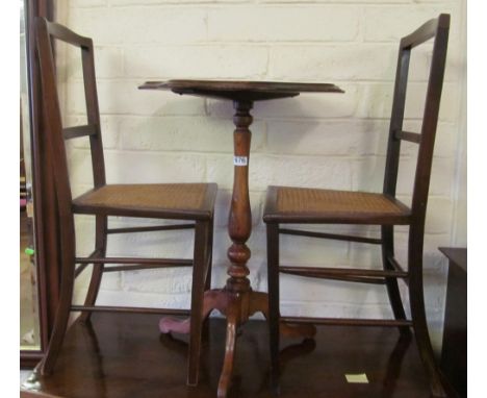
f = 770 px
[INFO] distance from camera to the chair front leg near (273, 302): 1.83 m
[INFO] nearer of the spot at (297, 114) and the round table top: The round table top
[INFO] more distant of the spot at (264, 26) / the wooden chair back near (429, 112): The spot at (264, 26)
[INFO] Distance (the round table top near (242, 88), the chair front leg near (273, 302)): 0.51 m
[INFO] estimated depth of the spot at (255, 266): 2.26 m
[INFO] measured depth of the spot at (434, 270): 2.23 m
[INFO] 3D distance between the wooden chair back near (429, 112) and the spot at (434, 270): 0.62 m
